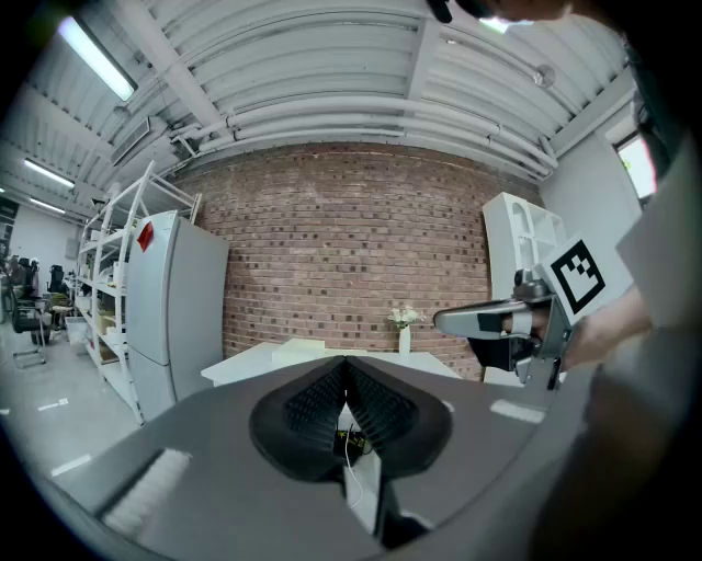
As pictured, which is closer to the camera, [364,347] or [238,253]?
[364,347]

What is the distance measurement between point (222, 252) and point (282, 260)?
0.486m

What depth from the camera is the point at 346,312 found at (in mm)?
1159

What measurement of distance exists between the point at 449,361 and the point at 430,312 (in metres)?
0.436

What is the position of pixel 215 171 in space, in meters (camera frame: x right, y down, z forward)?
(-1.448, -1.177, 1.332)

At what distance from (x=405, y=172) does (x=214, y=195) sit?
185.8 cm

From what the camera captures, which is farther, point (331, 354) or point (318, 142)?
point (318, 142)

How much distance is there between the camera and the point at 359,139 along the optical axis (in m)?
1.322

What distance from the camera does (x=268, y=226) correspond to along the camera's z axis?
4.066 feet

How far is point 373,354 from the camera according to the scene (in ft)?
3.524

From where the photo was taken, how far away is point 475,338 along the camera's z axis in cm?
14.3

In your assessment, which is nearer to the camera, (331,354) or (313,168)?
(331,354)

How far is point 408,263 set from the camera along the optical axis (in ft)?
3.905

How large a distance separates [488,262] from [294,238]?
1650 mm

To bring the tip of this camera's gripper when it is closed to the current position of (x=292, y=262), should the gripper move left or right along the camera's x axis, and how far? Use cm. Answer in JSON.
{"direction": "left", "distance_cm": 42.4}

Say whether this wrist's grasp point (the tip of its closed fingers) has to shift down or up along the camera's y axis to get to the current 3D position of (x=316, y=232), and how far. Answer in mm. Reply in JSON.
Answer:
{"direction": "up", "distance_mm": 403}

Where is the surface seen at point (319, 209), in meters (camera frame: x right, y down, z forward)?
(-0.221, -0.546, 1.245)

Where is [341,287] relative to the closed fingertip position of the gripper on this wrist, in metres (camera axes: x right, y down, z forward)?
(-0.051, 0.013, 1.068)

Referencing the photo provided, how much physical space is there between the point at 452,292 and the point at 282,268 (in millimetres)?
1323

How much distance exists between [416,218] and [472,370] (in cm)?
136.2

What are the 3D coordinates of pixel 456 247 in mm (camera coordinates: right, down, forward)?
(896, -258, 1201)

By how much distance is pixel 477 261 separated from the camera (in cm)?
118.6

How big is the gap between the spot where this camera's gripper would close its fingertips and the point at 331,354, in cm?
102.6

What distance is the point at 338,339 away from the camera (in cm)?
113.9

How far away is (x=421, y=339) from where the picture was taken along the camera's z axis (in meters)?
1.129
